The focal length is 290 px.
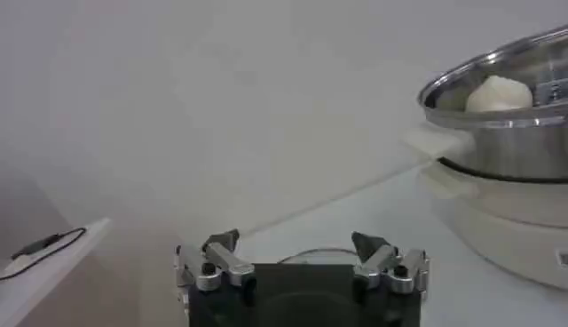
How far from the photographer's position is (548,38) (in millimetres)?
405

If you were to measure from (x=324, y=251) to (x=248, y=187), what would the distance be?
0.236 m

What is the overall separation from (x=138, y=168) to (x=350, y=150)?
18.95 inches

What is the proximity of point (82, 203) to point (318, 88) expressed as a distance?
606 mm

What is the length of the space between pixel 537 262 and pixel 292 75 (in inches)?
18.79

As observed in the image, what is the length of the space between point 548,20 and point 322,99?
1.506ft

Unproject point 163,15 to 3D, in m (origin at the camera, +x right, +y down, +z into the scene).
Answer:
(-0.223, -0.279, 0.549)

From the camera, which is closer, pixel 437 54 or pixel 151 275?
pixel 437 54

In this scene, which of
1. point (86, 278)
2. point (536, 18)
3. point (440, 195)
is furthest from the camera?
point (86, 278)

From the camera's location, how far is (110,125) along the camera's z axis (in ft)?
2.041

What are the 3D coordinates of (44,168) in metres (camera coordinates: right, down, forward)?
(-0.533, 0.010, 0.652)

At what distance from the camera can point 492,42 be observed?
0.584 metres

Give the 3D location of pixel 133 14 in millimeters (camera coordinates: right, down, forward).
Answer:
(-280, -280, 547)

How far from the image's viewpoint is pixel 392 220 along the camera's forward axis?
0.547 m

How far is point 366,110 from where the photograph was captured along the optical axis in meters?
0.630

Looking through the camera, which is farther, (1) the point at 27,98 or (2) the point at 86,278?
(2) the point at 86,278

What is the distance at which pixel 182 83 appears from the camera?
597 mm

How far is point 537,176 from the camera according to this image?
0.260m

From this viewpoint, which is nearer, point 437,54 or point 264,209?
point 437,54

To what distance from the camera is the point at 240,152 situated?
25.80 inches

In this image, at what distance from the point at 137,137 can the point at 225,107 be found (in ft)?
0.676

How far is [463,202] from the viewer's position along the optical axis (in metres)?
0.363

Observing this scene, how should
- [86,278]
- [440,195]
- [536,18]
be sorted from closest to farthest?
[440,195]
[536,18]
[86,278]
